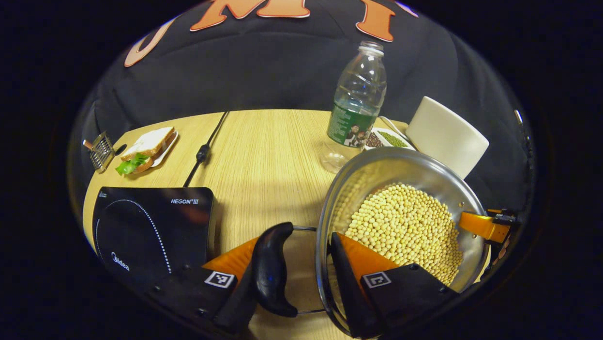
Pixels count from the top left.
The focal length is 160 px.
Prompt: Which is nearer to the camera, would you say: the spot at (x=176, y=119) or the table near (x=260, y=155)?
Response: table near (x=260, y=155)

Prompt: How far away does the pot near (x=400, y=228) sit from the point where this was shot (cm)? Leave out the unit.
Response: 15.9

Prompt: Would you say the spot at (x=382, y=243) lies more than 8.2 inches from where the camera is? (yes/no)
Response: no

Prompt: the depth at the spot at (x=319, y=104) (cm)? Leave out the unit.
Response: 44.4

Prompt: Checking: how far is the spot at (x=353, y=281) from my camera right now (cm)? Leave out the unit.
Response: 6.5

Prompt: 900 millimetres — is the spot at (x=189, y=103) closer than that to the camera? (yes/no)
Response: yes

